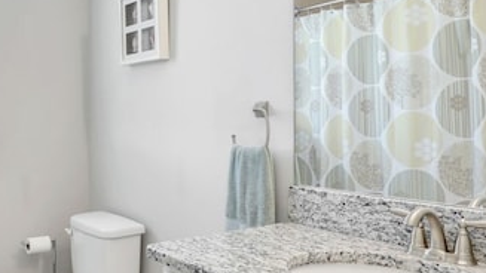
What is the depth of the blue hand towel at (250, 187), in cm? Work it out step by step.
Edges: (250, 145), (250, 228)
Physical size: about 27.4 cm
Size in pixels = 228 - 145 = 83 px
Focal length: about 510 px
Distance = focal length * physical size / size in pixels = 510 * 27.4 / 83 = 168.4 cm
